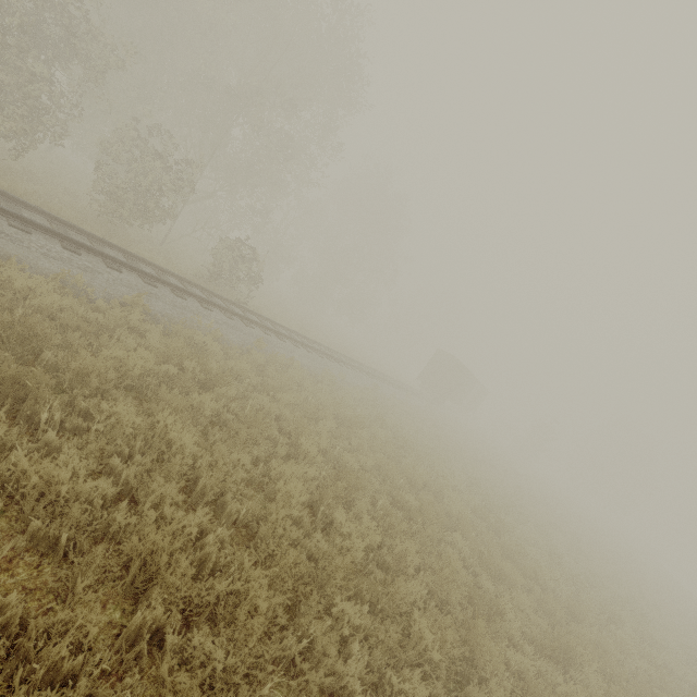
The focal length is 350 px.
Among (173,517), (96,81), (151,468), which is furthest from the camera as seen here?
(96,81)

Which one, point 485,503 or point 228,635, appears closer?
point 228,635

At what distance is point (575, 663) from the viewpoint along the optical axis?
22.0 feet

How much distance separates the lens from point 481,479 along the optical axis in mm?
18031

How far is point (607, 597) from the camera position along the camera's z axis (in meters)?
13.3

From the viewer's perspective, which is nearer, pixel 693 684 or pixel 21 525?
pixel 21 525

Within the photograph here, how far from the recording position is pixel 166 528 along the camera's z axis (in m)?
3.52

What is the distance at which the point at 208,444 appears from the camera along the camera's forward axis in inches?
225

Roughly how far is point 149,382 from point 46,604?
13.2ft

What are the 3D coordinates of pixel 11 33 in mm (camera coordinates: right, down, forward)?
(-10344, -9676, 10695)

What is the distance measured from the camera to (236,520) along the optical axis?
16.7ft

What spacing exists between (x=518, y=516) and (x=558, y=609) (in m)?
7.58

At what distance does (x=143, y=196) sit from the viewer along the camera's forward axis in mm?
14375

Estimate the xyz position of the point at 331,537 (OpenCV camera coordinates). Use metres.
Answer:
(-0.29, 3.20, 5.91)

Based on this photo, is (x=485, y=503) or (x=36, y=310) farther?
(x=485, y=503)

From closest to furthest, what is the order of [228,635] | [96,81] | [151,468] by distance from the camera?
[228,635]
[151,468]
[96,81]

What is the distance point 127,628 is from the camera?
294 cm

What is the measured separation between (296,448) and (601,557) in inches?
800

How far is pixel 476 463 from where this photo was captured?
21.0 m

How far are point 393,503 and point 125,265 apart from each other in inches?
384
